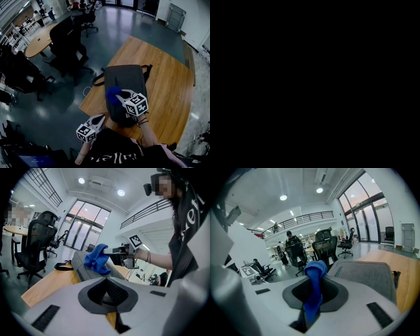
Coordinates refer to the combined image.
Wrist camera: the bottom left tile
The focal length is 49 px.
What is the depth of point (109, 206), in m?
3.439
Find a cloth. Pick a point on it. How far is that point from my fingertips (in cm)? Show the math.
Where the fingertips would meet: at (108, 275), depth: about 11.0 cm
Cloth: at (96, 258), depth: about 21.6 cm
Forward = object depth - fingertip depth = 21.6 - 11.0 = 10.6 cm
Right of the fingertips: about -4.6 cm
Down from the fingertips: about -2.5 cm
Distance = sqrt(forward^2 + right^2 + down^2) = sqrt(10.6^2 + (-4.6)^2 + (-2.5)^2) = 11.8 cm
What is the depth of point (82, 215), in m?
3.429
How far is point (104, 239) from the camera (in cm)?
382.3
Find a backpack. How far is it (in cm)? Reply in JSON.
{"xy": [80, 264], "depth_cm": 23.9}
